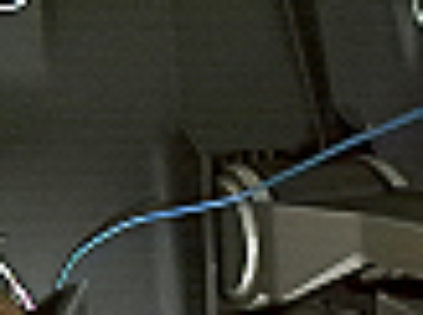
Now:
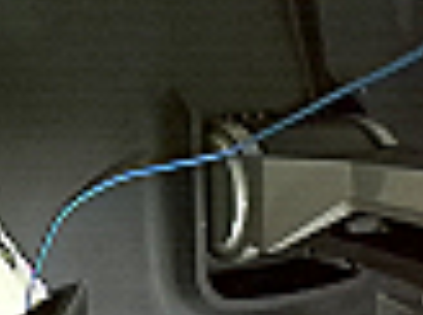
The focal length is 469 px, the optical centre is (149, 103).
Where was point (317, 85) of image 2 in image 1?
[322, 119]
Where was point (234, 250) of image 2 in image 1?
[244, 297]
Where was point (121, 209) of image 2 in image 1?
[131, 253]
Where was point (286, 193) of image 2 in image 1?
[297, 243]
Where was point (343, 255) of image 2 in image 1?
[356, 307]
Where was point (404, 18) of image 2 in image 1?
[410, 53]
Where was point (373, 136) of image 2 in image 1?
[384, 178]
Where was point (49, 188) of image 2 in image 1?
[58, 233]
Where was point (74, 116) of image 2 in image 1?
[84, 160]
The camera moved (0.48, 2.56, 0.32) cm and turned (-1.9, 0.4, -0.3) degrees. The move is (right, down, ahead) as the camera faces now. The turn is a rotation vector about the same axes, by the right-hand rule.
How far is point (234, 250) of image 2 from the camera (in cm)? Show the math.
Match in image 1: (244, 297)
Lens distortion: small
With the camera's turn undone = (244, 297) rotated by (1.9, -0.4, 0.3) degrees = (238, 279)
Parallax in y = 279 − 250 = 29 px
Pixels from centre = 279 − 103 = 176 px
Depth = (focal length × move down − pixels from centre × move ahead) / parallax = (469 × 2.56 − 176 × 0.32) / 29 = (1200.64 − 56.32) / 29 = 1144.32 / 29 = 39.5 cm
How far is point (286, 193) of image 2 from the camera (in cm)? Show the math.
Match in image 1: (297, 243)
Lens distortion: small
With the camera's turn undone = (297, 243) rotated by (1.9, -0.4, 0.3) degrees = (291, 227)
Parallax in y = 227 − 193 = 34 px
Pixels from centre = 227 − 103 = 124 px
Depth = (focal length × move down − pixels from centre × move ahead) / parallax = (469 × 2.56 − 124 × 0.32) / 34 = (1200.64 − 39.68) / 34 = 1160.96 / 34 = 34.1 cm
